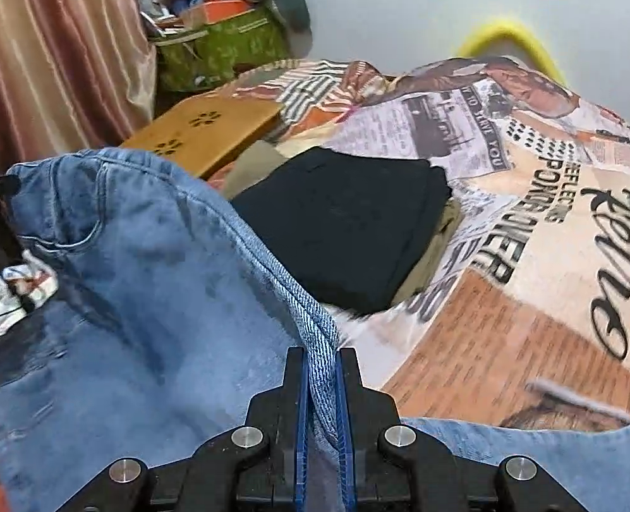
**Depth reading at the spot at pixel (35, 39)? (in centimetres) Roughly is fine. Leave out the unit.**
110

**the spot at pixel (28, 437) further than 20 centimeters from cam**
yes

**What depth does the camera see the spot at pixel (414, 332) at? (in centimetres) Roughly is fine. Leave out the unit.**
31

**Is the spot at pixel (184, 60) less than 190 centimeters from the camera?**
yes

**please estimate depth for the spot at pixel (224, 79)
(in centimetres) Roughly is fine. Leave out the unit.**
149

